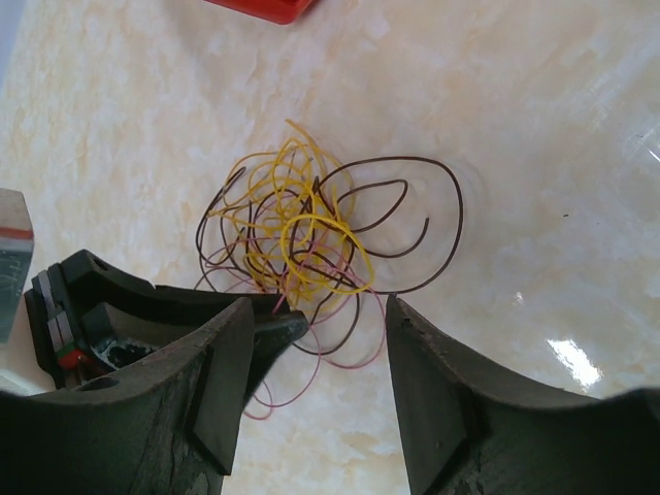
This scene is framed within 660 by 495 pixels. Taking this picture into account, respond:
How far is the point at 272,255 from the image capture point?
0.987 feet

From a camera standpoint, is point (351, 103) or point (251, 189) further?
point (251, 189)

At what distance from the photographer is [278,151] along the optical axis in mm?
290

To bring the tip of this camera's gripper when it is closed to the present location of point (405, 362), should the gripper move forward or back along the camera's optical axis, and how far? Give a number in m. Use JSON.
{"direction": "back", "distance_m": 0.036}

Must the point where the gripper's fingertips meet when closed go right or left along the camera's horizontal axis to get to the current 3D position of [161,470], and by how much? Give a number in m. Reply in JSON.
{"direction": "left", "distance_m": 0.023}

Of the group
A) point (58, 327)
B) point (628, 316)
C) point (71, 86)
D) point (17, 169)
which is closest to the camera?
point (58, 327)

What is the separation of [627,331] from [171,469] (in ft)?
0.639

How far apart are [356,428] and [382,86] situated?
22.0 cm

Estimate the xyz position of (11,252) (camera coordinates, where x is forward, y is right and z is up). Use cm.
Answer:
(11.8, -9.4, 0.0)

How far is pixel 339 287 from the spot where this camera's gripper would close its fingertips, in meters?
0.119

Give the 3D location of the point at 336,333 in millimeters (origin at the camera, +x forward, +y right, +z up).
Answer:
(274, 5, -56)

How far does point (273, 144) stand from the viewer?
0.293 m

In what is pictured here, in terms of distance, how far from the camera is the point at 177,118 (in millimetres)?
356

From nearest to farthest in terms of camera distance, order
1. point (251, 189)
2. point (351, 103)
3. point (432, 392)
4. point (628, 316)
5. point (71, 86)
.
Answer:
point (432, 392)
point (628, 316)
point (351, 103)
point (251, 189)
point (71, 86)

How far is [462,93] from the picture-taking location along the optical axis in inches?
8.38

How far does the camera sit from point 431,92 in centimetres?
22.3

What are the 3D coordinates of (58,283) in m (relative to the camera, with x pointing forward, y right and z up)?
(0.170, -0.116, -0.014)

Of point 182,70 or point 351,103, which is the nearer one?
point 351,103

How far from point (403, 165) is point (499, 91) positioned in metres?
0.062

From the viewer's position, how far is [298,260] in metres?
0.282

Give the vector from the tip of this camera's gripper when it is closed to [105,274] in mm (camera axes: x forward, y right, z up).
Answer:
(29, -96, 10)

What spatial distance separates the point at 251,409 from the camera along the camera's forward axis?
0.330 metres

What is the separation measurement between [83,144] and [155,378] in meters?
0.486

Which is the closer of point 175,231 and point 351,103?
point 351,103

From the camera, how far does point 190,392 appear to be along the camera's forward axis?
0.077 m

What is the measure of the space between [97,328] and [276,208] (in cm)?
16.4

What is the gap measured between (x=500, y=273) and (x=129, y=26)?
1.341 feet
